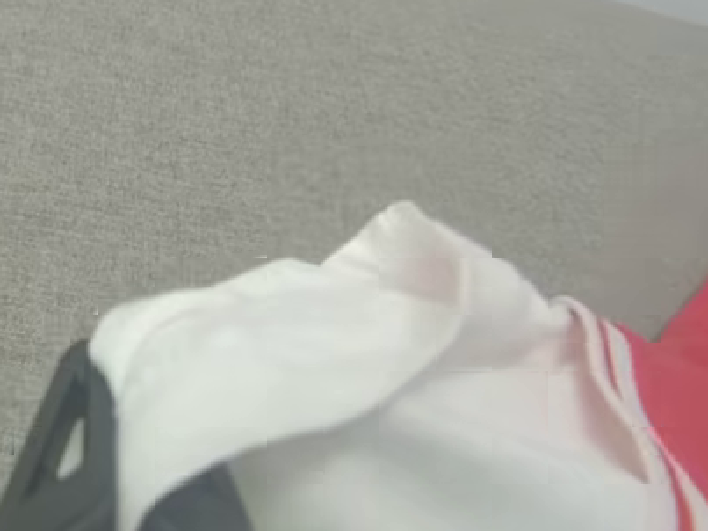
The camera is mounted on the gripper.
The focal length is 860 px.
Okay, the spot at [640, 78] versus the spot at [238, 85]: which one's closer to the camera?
spot at [238, 85]
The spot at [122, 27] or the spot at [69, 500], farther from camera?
spot at [122, 27]
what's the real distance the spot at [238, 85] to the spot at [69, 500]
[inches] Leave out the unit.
9
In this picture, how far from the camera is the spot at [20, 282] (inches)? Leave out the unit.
8
